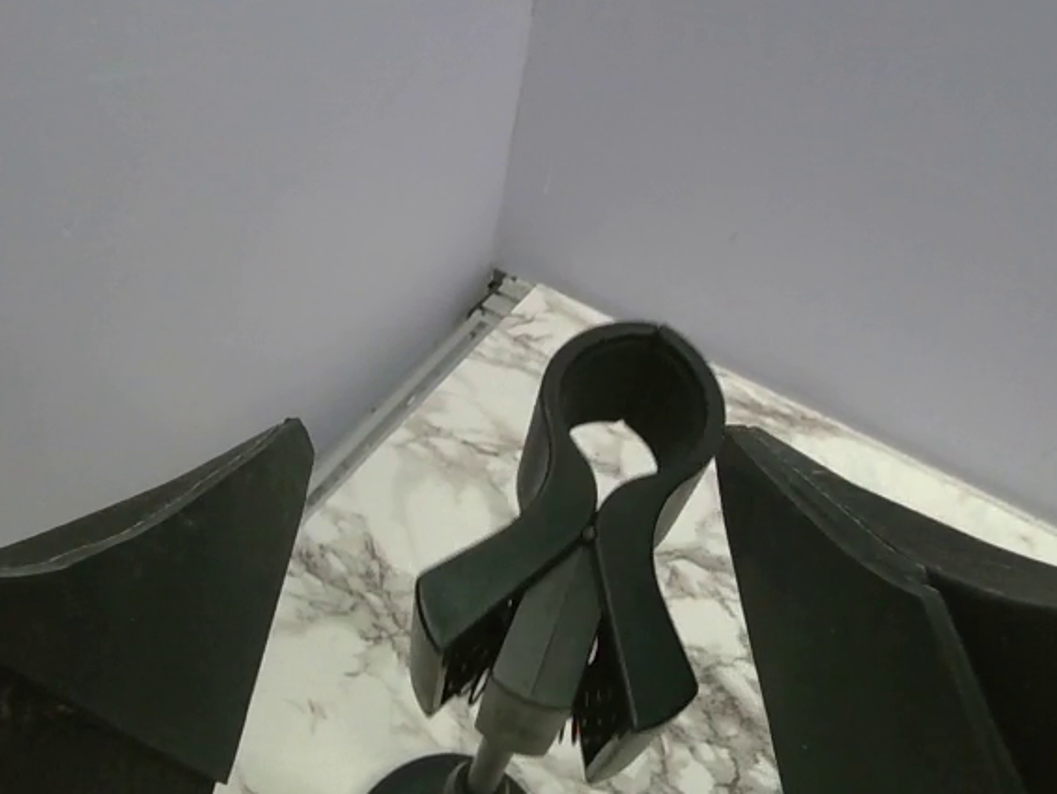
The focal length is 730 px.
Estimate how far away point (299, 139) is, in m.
0.40
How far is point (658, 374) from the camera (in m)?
0.19
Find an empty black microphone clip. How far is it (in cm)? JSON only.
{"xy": [622, 393], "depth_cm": 19.8}
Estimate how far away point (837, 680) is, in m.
0.09
